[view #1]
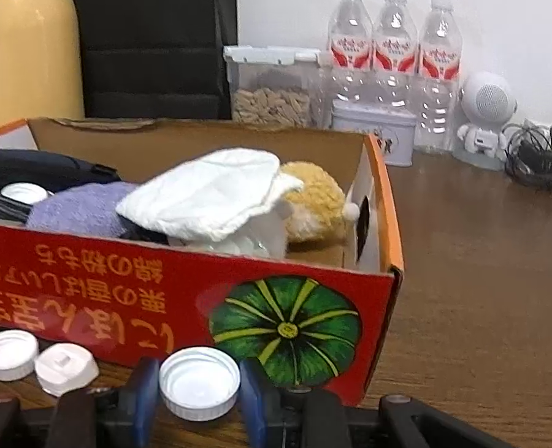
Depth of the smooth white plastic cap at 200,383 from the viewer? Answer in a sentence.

The smooth white plastic cap at 200,383 sits about 5 inches away.

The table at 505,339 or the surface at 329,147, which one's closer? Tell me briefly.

That's the table at 505,339.

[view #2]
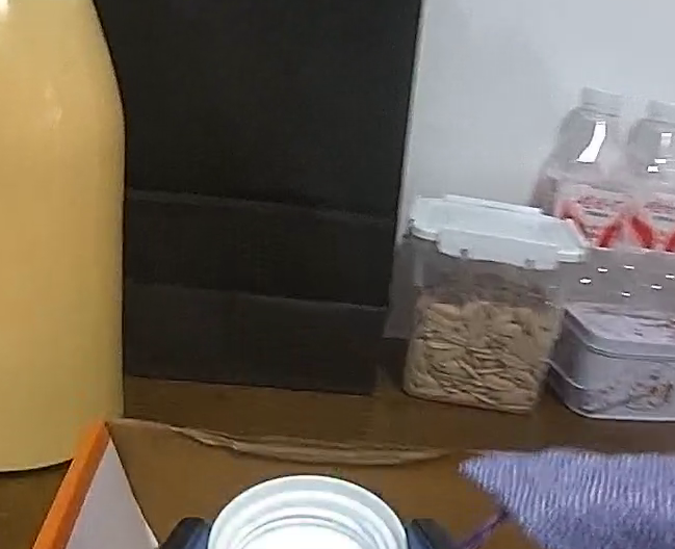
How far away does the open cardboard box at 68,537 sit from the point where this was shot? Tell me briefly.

Looks like 10 inches.

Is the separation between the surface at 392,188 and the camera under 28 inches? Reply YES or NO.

YES

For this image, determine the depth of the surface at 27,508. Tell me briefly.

Roughly 14 inches.

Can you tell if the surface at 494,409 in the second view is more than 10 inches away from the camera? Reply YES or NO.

YES

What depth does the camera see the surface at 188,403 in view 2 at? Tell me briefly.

I'd estimate 20 inches.

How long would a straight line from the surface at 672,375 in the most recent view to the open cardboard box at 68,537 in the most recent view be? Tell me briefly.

approx 18 inches

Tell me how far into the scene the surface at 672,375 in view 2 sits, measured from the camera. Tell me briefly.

21 inches, roughly.

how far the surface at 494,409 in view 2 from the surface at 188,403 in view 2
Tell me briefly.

roughly 8 inches

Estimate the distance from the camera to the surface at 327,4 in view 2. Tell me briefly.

18 inches or so.

